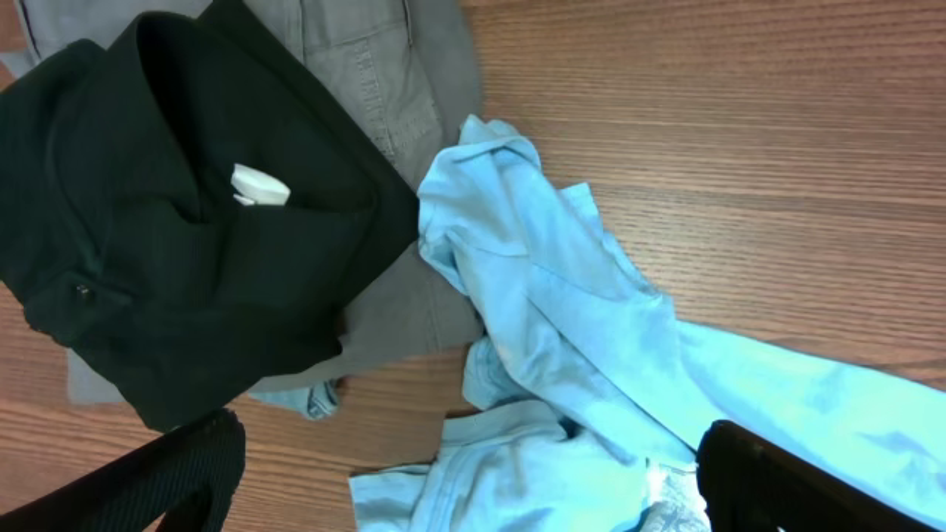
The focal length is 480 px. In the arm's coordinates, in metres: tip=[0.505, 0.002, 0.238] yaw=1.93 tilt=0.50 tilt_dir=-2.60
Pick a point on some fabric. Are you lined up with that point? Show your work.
Fabric: at (642, 374)
Spot straight below the gripper: (505, 334)
Error right in the image: about 0.084 m
Error up in the image: about -0.026 m
Image right, in the arm's axes = (cos(yaw), sin(yaw)) = (cos(1.93), sin(1.93)) = (-0.352, 0.936)
Image up, in the arm's axes = (-sin(yaw), cos(yaw)) = (-0.936, -0.352)
Move = error right * image right + error up * image up = 0.084 * (-0.352, 0.936) + (-0.026) * (-0.936, -0.352) = (-0.005, 0.088) m
Goal = tip + move = (0.505, 0.002) + (-0.005, 0.088) = (0.500, 0.090) m
Distance to move = sqrt((-0.005)^2 + 0.088^2) = 0.088 m
Lined up (within 0.02 m)? 0.088 >= 0.02, so no
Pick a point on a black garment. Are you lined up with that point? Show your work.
Black garment: at (192, 287)
Spot straight below the gripper: (505, 334)
Error right in the image: about -0.163 m
Error up in the image: about 0.027 m
Image right, in the arm's axes = (cos(yaw), sin(yaw)) = (cos(1.93), sin(1.93)) = (-0.352, 0.936)
Image up, in the arm's axes = (-sin(yaw), cos(yaw)) = (-0.936, -0.352)
Move = error right * image right + error up * image up = -0.163 * (-0.352, 0.936) + 0.027 * (-0.936, -0.352) = (0.032, -0.162) m
Goal = tip + move = (0.505, 0.002) + (0.032, -0.162) = (0.537, -0.160) m
Distance to move = sqrt(0.032^2 + (-0.162)^2) = 0.165 m
Lined up (within 0.02 m)? 0.165 >= 0.02, so no
